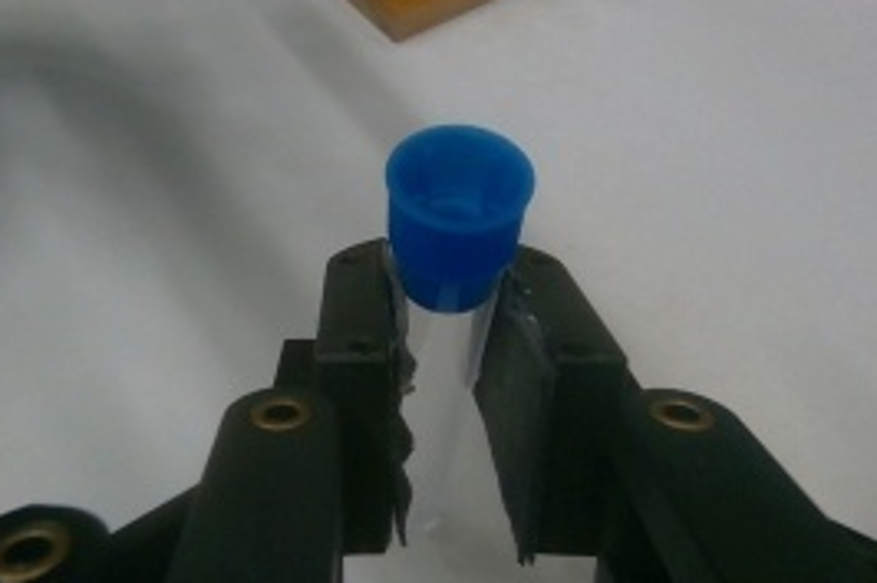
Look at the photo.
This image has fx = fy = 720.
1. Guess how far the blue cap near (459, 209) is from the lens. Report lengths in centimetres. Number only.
7.1
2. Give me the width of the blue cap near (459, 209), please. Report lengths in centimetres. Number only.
1.3
